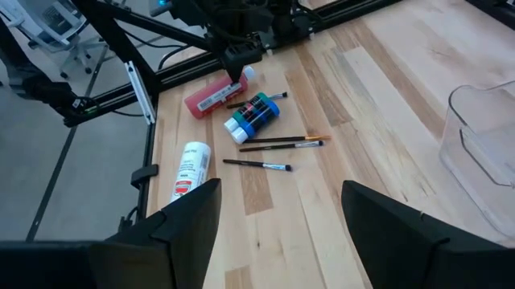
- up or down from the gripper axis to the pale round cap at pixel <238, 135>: Down.
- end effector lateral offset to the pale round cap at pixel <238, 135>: Left 5 centimeters.
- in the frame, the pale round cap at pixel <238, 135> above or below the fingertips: Above.
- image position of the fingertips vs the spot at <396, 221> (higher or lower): Higher.
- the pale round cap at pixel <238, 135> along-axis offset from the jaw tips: 36 centimeters.
